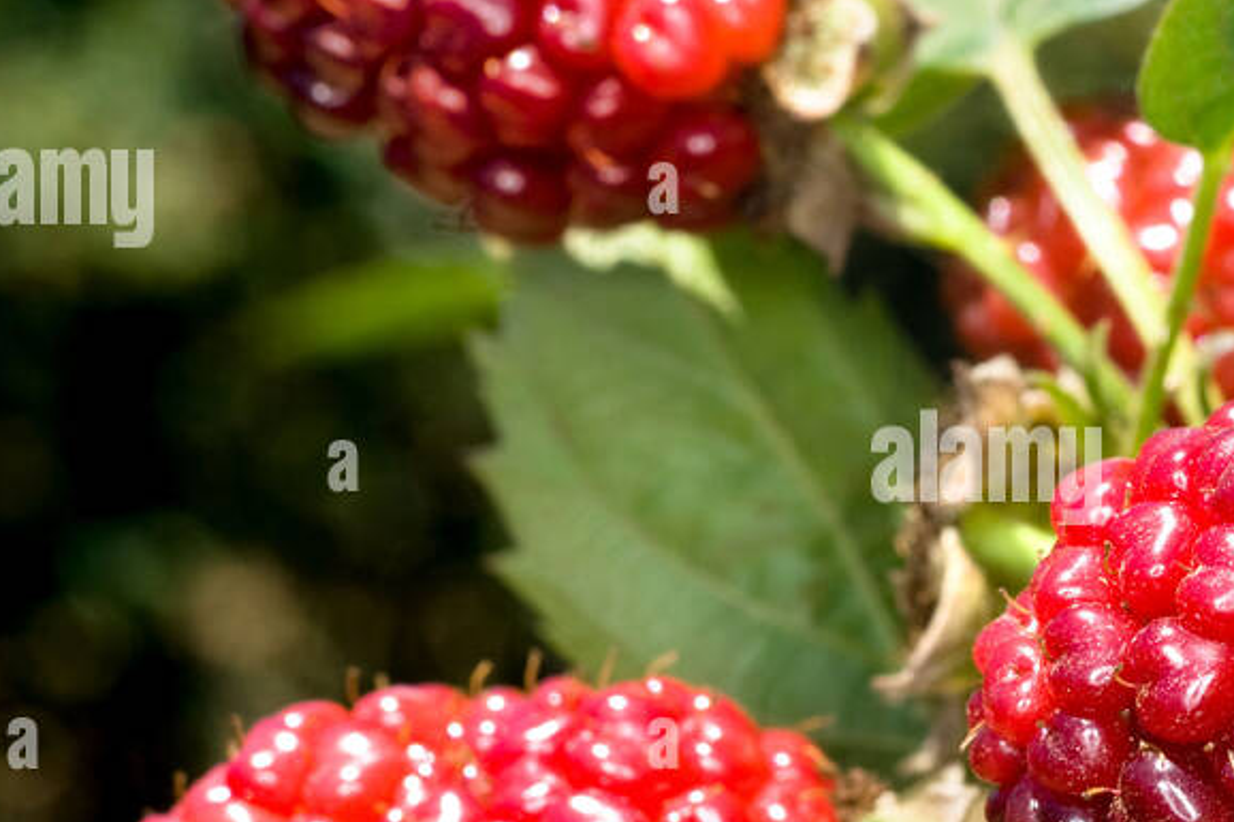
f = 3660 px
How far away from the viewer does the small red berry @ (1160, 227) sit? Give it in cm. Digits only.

13.6

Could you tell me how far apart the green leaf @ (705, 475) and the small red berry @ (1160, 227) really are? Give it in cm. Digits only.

2.4

